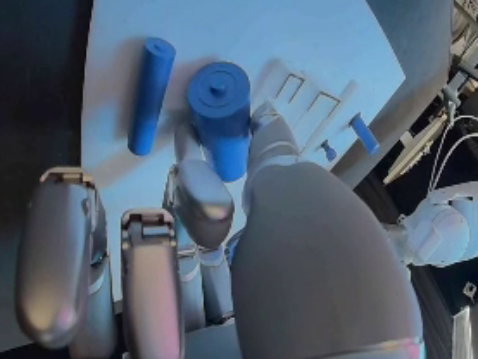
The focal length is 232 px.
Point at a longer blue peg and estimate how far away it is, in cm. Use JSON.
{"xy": [150, 92], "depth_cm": 9.8}
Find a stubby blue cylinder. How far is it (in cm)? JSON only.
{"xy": [219, 101], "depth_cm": 11.6}
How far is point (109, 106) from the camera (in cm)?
10.3
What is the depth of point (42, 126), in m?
0.089
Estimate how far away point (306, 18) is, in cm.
12.8
